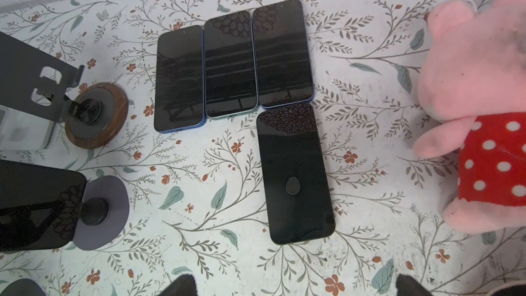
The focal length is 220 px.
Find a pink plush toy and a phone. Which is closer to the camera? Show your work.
Pink plush toy: at (491, 70), depth ≈ 17.5 cm
Phone: at (293, 166), depth ≈ 25.4 cm
Depths: 17.5 < 25.4
Closer: pink plush toy
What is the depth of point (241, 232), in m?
0.250
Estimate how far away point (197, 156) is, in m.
0.281
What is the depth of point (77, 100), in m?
0.315
